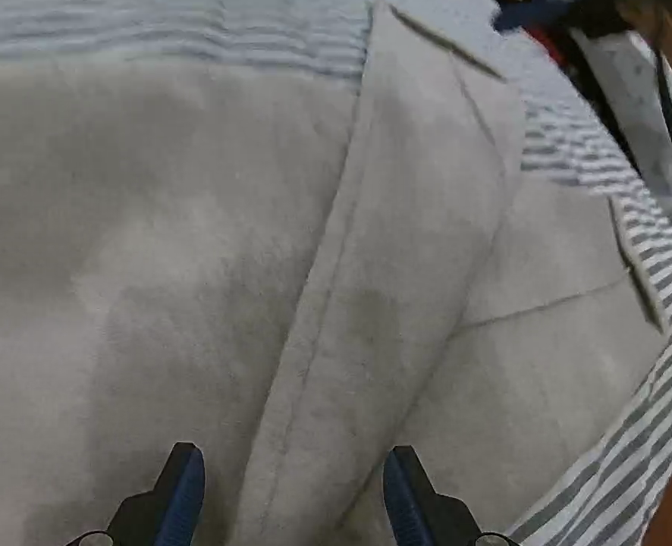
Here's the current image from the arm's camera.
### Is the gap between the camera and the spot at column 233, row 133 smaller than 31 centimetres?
yes

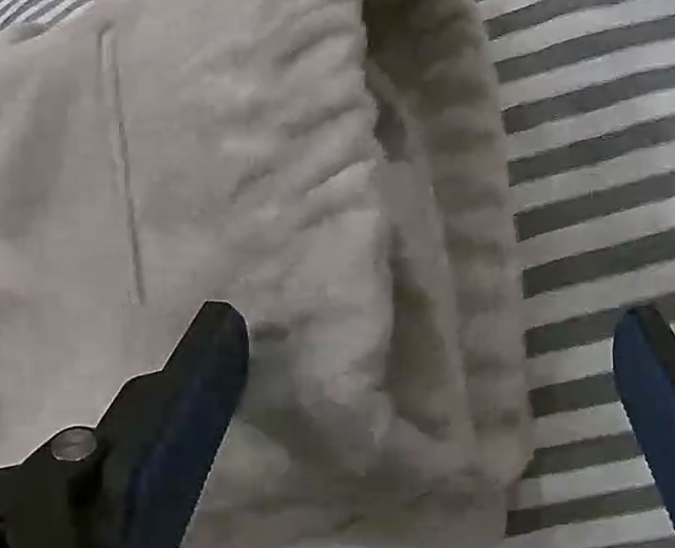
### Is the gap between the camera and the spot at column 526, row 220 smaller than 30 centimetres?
yes

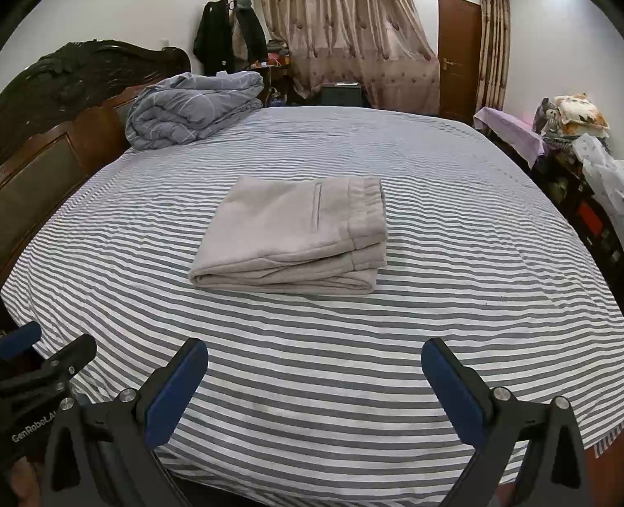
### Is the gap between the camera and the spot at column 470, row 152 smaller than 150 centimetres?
yes

